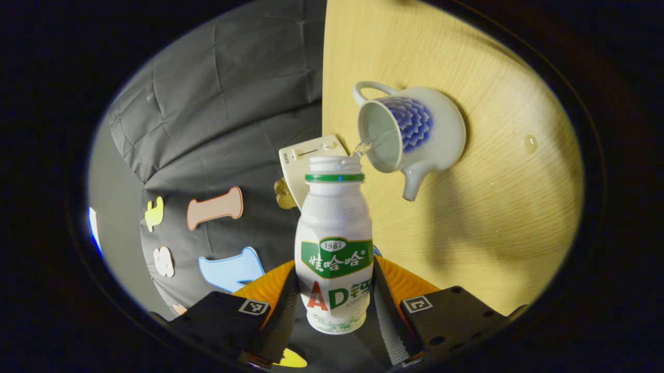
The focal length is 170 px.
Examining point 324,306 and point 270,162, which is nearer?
point 324,306

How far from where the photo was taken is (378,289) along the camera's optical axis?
8.7 centimetres

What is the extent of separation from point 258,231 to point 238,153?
1.005 ft

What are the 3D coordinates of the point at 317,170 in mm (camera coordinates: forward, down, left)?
(94, -13, 8)

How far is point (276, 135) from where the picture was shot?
0.524m

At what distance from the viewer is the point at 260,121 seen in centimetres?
48.5

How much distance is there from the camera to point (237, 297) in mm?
64

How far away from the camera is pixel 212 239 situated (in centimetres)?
45.5

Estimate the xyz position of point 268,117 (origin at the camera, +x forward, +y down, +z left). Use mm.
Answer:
(494, -283, 214)

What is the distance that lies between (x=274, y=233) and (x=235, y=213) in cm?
16.4

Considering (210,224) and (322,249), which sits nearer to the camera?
(322,249)

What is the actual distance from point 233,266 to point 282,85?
72.6cm

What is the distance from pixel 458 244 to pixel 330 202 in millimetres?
203

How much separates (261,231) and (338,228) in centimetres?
48.4

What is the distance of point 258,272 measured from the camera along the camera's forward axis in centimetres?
43.5

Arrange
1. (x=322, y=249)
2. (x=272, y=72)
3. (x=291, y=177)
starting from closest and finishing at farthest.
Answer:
(x=322, y=249), (x=291, y=177), (x=272, y=72)

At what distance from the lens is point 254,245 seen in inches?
18.49

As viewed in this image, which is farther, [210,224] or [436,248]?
[210,224]

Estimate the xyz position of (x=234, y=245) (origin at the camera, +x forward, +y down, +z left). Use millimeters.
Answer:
(460, 215, 323)

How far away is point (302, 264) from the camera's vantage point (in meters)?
0.095

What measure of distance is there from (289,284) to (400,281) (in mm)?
75

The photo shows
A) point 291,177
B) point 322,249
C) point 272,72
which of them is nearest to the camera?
point 322,249

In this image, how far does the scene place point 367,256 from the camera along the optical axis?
3.69 inches
